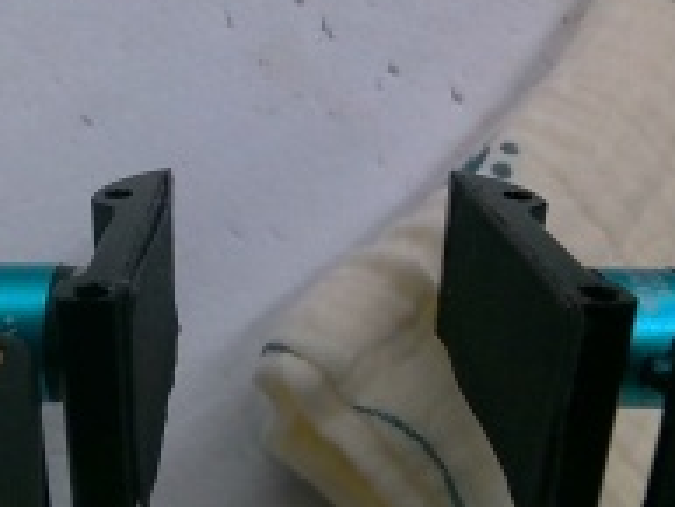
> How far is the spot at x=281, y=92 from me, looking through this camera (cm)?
Its depth is about 15.0 centimetres.
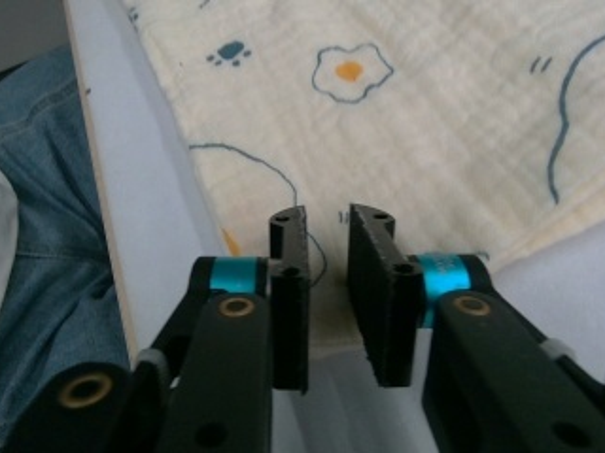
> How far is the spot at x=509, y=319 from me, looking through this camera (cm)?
Its depth is about 6.5 centimetres.
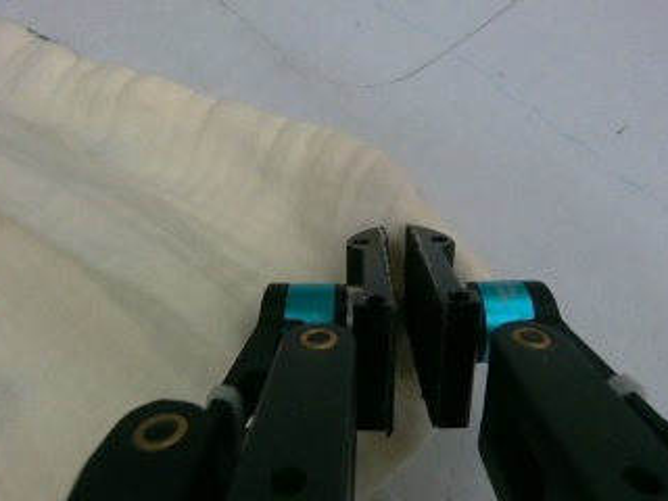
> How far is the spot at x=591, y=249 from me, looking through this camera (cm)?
Its depth is about 11.2 centimetres.
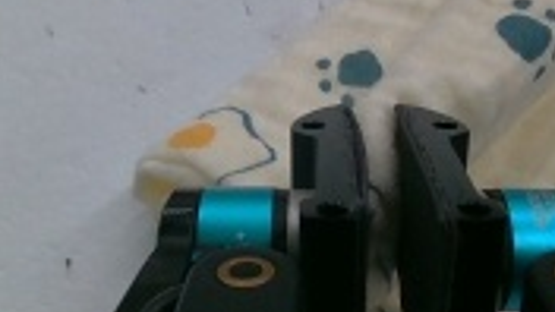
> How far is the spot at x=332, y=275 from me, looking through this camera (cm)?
Its depth is about 7.9 centimetres.
